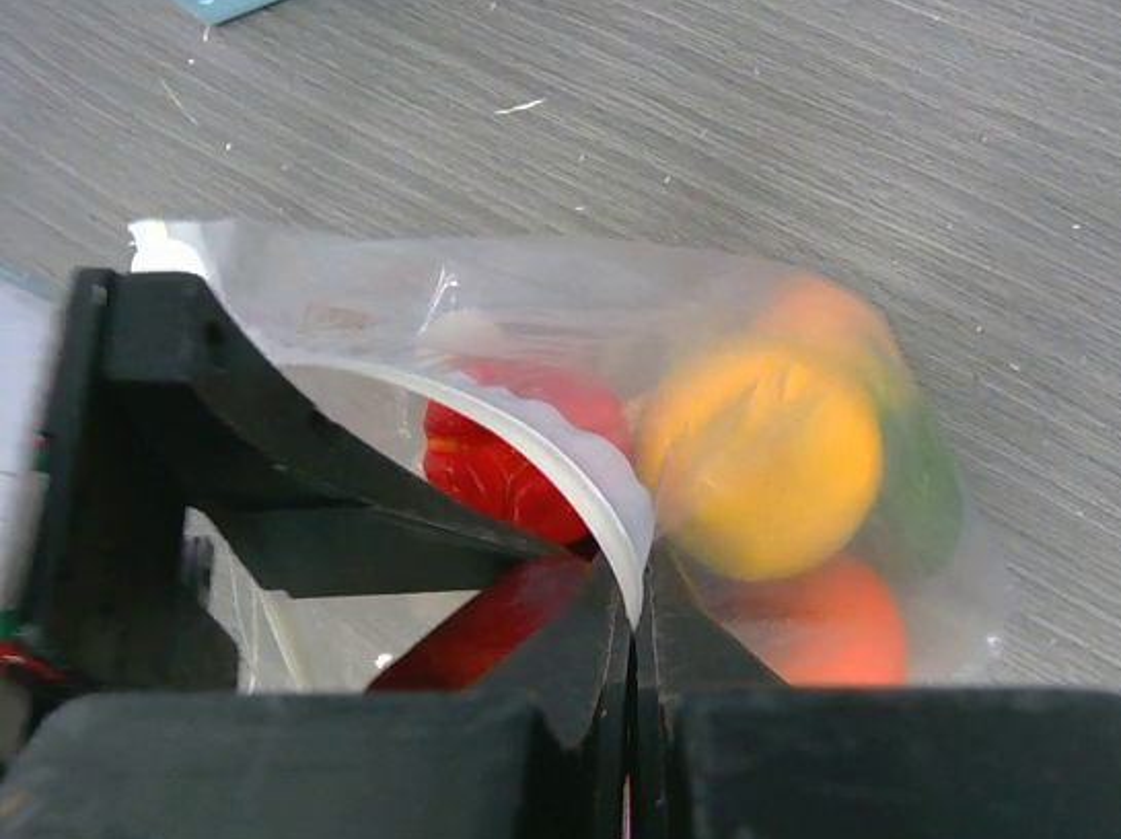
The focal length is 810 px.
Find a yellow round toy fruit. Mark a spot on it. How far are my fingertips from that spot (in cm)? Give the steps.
Where the fingertips would meet: pixel (635, 560), depth ≈ 14.9 cm
Yellow round toy fruit: pixel (762, 439), depth ≈ 23.9 cm
Ahead = object depth − fingertip depth = 23.9 − 14.9 = 9.0 cm
Right of the fingertips ≈ 3.6 cm
Down from the fingertips ≈ -2.5 cm
Total distance = √(ahead² + right² + down²) = √(9.0² + 3.6² + (-2.5)²) = 10.0 cm
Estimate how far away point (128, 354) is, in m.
0.117
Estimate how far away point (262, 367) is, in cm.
14.2
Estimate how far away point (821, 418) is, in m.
0.238
